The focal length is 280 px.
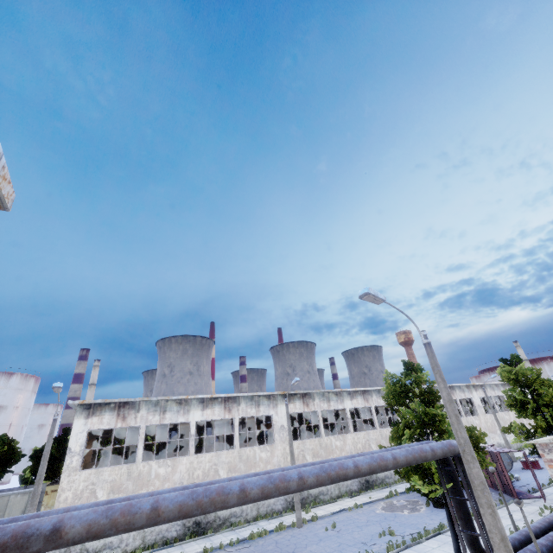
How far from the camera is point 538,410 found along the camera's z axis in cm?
2077

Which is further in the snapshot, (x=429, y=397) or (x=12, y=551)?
(x=429, y=397)

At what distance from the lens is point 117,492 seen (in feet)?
66.8

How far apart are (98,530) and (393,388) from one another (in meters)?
14.4

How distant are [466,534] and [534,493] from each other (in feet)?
58.9

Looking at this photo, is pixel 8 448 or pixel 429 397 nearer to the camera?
pixel 429 397

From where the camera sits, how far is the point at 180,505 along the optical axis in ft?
22.1

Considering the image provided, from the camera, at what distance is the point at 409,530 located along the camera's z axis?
58.8ft

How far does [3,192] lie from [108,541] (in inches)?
982

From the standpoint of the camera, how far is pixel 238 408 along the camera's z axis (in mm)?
27125

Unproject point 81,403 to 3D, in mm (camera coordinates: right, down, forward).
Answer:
(-15173, 9857, 21531)

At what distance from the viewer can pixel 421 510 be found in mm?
21547

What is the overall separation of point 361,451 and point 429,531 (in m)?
14.8

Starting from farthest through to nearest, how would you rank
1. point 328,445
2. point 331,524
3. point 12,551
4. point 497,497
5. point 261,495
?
1. point 328,445
2. point 497,497
3. point 331,524
4. point 261,495
5. point 12,551

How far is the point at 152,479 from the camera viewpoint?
2166cm

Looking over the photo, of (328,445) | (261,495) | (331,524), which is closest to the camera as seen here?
(261,495)

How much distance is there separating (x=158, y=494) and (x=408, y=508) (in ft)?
78.6

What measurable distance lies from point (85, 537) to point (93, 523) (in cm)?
24

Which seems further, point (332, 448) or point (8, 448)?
point (8, 448)

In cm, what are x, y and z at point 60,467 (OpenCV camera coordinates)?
(-2877, 2544, 3675)

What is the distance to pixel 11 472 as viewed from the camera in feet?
120

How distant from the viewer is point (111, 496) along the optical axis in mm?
20141

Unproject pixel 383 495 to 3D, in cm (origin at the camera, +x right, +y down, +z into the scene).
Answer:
(1038, 2131, 2691)
